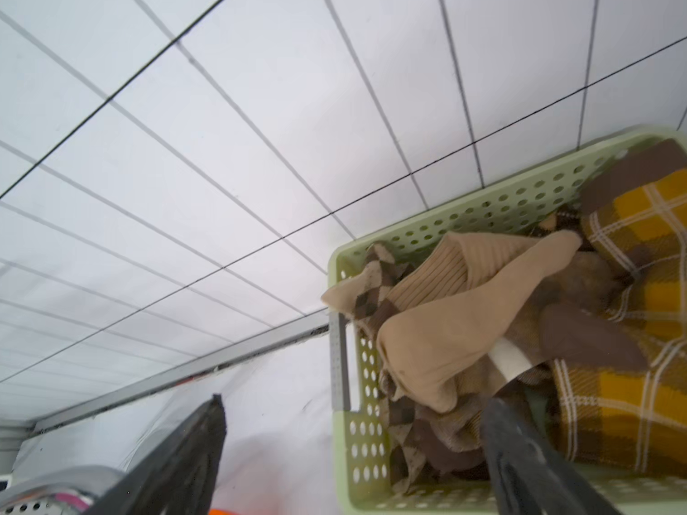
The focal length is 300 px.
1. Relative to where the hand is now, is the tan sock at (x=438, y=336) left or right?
Hmm, right.
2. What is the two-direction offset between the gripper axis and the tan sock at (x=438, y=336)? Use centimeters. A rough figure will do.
Shift 6 cm right and 7 cm down.
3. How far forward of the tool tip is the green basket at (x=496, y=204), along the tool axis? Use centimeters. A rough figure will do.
Still 20 cm.
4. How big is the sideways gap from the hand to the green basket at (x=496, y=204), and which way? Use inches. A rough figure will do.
Maybe 5 in right.
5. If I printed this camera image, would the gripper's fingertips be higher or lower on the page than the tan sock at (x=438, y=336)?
In the camera image, the gripper's fingertips appear lower than the tan sock at (x=438, y=336).
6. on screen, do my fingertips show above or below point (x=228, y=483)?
In the picture, the fingertips are above point (x=228, y=483).
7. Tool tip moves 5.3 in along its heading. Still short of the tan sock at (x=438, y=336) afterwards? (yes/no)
no
